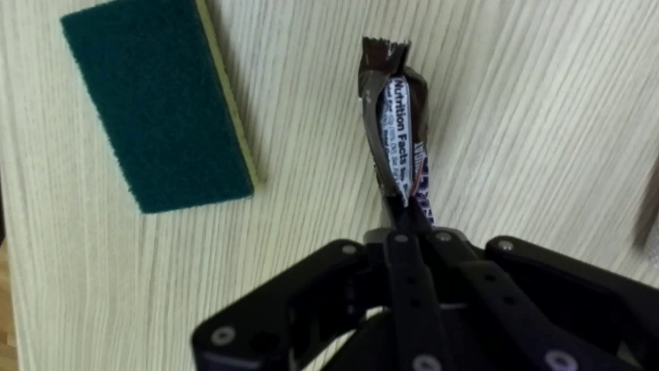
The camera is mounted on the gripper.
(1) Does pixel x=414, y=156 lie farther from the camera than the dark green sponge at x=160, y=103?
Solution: no
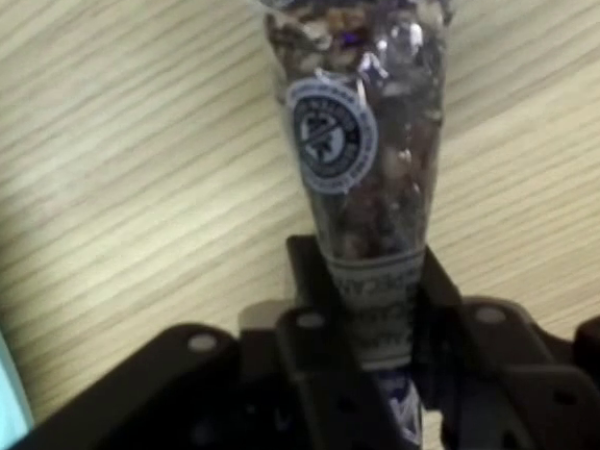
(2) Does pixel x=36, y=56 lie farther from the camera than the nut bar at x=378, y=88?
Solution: yes
